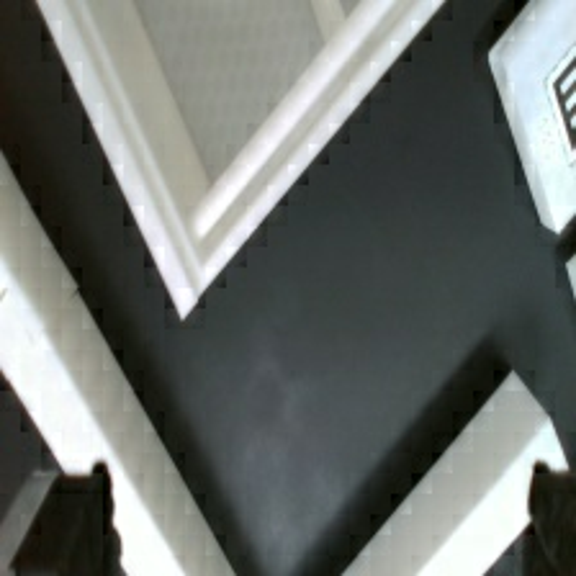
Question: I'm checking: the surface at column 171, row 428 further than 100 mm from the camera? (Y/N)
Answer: Y.

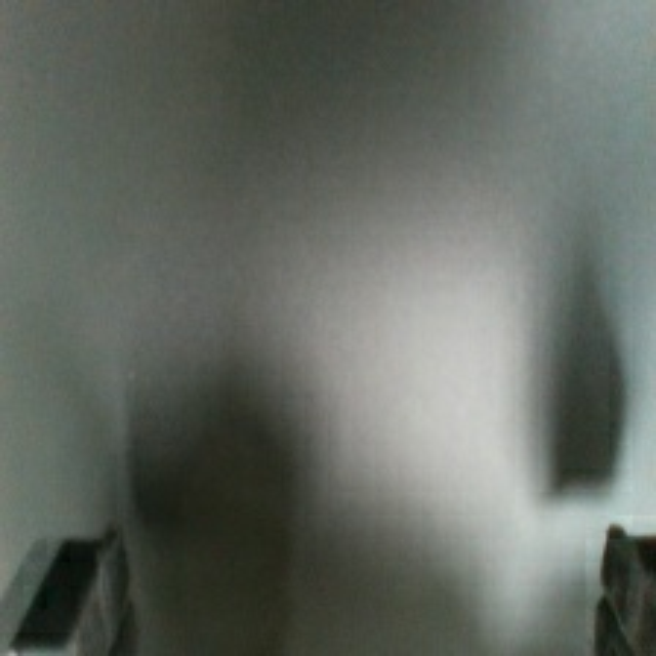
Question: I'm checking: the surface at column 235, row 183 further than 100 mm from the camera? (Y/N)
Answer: N.

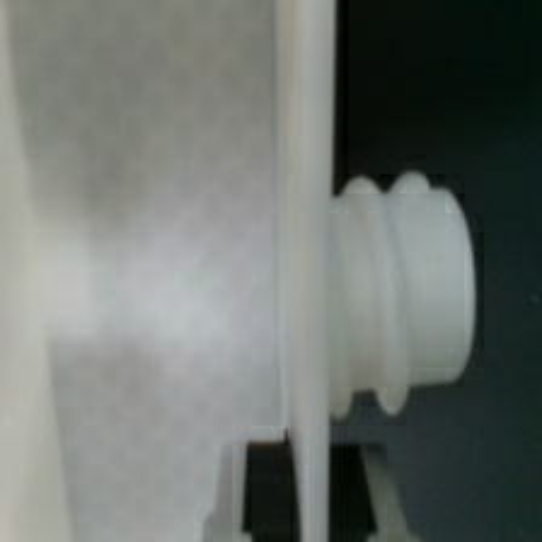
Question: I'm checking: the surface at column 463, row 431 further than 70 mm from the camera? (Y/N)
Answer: Y.

